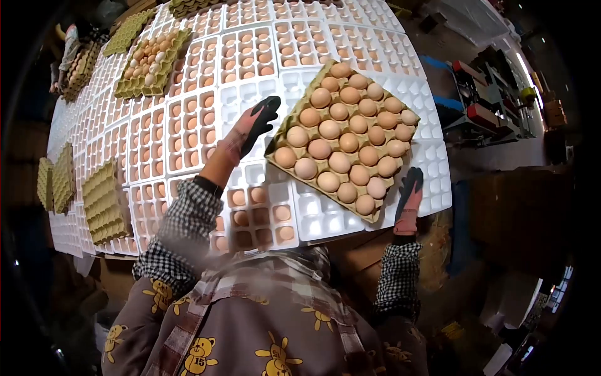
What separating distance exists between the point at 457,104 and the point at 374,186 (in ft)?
2.794

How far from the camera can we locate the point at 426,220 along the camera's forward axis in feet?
4.241

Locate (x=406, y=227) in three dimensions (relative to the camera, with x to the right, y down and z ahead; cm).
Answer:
(23.0, 8.2, 34.9)

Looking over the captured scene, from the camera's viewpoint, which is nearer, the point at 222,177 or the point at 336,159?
the point at 222,177

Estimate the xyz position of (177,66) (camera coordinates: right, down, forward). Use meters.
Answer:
(-0.410, -0.422, 0.468)

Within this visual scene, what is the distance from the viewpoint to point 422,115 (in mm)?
515

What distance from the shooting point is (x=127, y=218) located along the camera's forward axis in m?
0.442

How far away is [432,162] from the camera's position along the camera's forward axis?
51.7 cm

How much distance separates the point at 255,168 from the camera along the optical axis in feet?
1.776

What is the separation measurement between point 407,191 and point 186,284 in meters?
0.441

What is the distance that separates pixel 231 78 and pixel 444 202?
80.2 centimetres

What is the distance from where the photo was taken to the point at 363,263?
102.2cm

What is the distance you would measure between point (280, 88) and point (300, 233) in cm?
40.9

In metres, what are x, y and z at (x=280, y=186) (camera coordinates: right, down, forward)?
(-0.042, -0.003, 0.492)

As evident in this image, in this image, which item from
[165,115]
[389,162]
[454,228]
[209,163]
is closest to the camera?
[209,163]

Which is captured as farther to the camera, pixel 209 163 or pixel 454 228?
pixel 454 228

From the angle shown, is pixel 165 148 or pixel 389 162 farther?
pixel 165 148

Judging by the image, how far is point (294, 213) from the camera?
497mm

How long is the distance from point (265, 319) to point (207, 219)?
0.200m

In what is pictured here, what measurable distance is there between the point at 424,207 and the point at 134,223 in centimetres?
95.6

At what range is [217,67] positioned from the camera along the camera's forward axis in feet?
1.538

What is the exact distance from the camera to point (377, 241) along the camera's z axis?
1018 millimetres

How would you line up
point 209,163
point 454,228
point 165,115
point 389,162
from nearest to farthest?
point 209,163 → point 389,162 → point 165,115 → point 454,228
